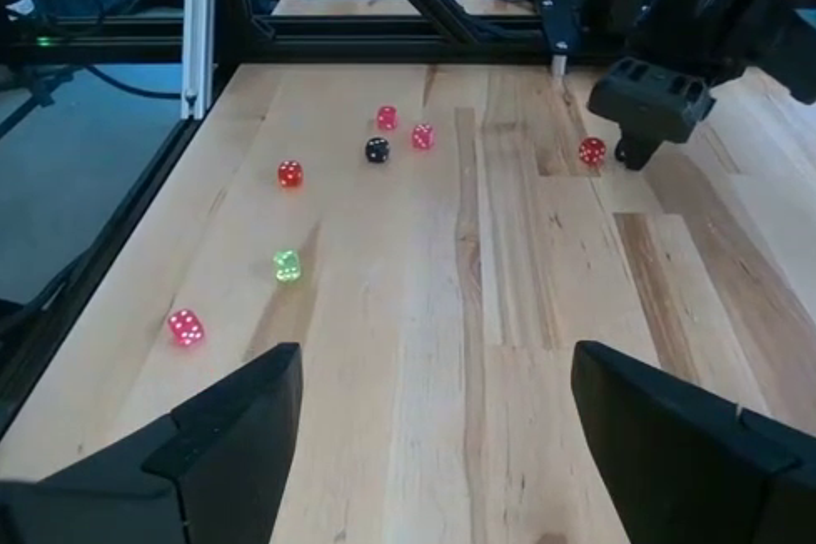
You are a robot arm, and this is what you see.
**how much further does the gripper need to advance to be level with the green die at [289, 269]**
About 20.0cm.

**Are my fingertips within 11cm of the red die at [186, 326]?**
No.

**Sideways adjustment for the green die at [289, 269]?**
Left 7.2cm.

